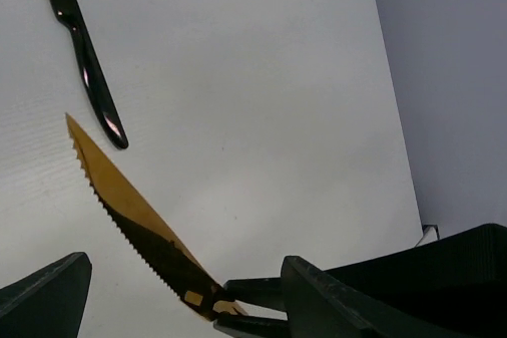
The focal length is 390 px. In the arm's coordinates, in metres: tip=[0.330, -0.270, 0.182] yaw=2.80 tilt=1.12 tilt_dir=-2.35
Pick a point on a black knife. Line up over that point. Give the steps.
Black knife: at (66, 8)
Going straight down, the gripper lands at: (163, 261)
Error right in the picture ≈ 0.006 m (measured parallel to the ground, though from here the point appears left of the landing spot)
Error up in the picture ≈ 0.173 m
Picture right, in the arm's axes = (cos(yaw), sin(yaw)) = (cos(2.80), sin(2.80)) = (-0.942, 0.335)
Picture up, in the arm's axes = (-sin(yaw), cos(yaw)) = (-0.335, -0.942)
Move = error right × picture right + error up × picture up = 0.006 × (-0.942, 0.335) + 0.173 × (-0.335, -0.942) = (-0.064, -0.161) m
New position = tip + move = (0.330, -0.270) + (-0.064, -0.161) = (0.266, -0.431) m
Length of the move = √((-0.064)² + (-0.161)²) = 0.173 m
Already lined up (within 0.02 m)? 0.173 ≥ 0.02, so no
